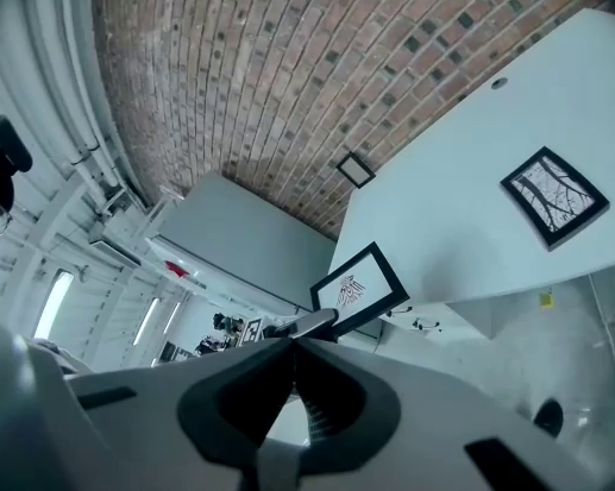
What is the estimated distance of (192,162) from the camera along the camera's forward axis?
1.047 meters

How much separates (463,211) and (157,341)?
550.0 cm

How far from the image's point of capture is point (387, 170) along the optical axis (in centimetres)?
66.5

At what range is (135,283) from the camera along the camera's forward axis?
108.81 inches

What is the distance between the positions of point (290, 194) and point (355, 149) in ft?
1.553

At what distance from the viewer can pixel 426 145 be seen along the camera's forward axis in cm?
49.1

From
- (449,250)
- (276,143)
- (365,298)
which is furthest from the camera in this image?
(276,143)

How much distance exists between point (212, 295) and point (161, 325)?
3.908 meters

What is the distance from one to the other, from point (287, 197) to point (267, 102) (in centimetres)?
55.4

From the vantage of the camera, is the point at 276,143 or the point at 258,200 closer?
the point at 276,143

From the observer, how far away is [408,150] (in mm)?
583

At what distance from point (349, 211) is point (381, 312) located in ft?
2.129

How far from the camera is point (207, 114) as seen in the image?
0.720 metres

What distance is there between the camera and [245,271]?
2.860ft

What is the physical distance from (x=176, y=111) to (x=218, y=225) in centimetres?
70.4

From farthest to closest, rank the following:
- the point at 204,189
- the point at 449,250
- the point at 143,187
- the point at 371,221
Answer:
1. the point at 143,187
2. the point at 204,189
3. the point at 371,221
4. the point at 449,250

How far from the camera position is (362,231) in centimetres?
61.8

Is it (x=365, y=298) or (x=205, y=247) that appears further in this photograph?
(x=205, y=247)

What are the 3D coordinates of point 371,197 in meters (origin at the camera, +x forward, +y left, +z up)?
(0.682, -0.253, 0.188)

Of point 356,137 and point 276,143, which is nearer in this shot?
point 356,137

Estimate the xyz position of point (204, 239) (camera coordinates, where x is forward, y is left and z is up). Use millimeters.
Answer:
(827, 521, 33)

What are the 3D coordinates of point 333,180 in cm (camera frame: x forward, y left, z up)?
(87.8, -13.3, 33.0)

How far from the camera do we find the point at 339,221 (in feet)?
3.685
